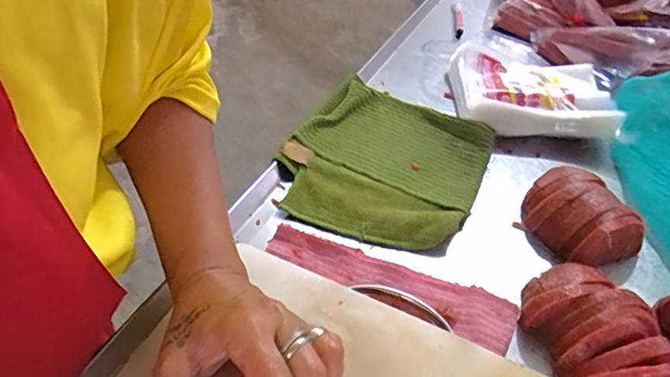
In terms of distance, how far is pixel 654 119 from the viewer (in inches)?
25.38

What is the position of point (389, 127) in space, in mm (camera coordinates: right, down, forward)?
(64, -72, 595)

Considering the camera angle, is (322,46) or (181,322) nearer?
(181,322)

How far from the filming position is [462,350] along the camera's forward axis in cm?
37.5

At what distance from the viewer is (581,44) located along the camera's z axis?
776mm

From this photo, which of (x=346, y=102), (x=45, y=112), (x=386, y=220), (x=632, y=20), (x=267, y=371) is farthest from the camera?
(x=632, y=20)

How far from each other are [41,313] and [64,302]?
11 millimetres

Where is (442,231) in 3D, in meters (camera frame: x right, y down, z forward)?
(0.099, 0.040, 0.467)

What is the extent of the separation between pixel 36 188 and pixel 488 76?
59.0 cm

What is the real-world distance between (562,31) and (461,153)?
0.370 meters

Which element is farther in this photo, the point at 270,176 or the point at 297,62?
the point at 297,62

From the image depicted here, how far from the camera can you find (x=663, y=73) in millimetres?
668

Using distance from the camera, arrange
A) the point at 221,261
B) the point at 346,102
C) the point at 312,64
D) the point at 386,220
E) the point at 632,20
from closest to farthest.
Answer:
the point at 221,261 < the point at 386,220 < the point at 346,102 < the point at 632,20 < the point at 312,64

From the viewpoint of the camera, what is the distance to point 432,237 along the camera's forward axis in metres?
0.465

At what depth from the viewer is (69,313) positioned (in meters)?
0.239

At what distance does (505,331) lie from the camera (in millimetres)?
414

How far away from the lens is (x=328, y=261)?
17.38 inches

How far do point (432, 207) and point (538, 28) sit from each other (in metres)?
0.473

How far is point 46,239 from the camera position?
209mm

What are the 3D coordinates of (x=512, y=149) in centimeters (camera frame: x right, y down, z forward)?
(21.1, -4.7, 60.1)

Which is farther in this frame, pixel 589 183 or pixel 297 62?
pixel 297 62

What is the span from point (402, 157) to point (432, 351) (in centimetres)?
24.1

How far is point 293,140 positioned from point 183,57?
19.9 centimetres
